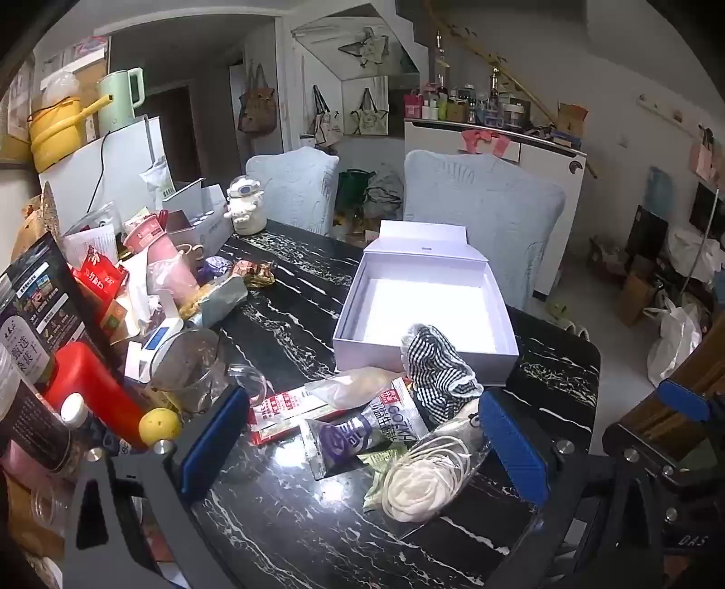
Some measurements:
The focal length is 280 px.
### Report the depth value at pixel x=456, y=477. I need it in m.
0.210 m.

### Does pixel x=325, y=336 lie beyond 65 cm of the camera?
No.

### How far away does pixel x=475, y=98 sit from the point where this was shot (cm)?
133.1 cm.

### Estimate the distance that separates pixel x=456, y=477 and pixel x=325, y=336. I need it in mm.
268 mm.

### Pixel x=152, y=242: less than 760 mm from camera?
Yes.

